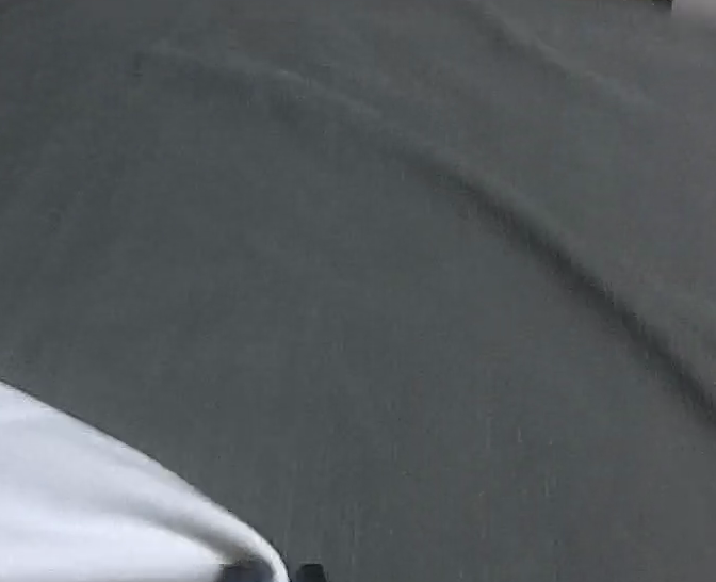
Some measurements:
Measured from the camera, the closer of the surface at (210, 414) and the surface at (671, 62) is the surface at (210, 414).
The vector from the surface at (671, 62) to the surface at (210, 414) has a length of 323mm.
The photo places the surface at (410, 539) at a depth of 187mm.
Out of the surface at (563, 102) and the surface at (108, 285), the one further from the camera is the surface at (563, 102).
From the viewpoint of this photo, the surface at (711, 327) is 243mm away.
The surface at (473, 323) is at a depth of 245mm.
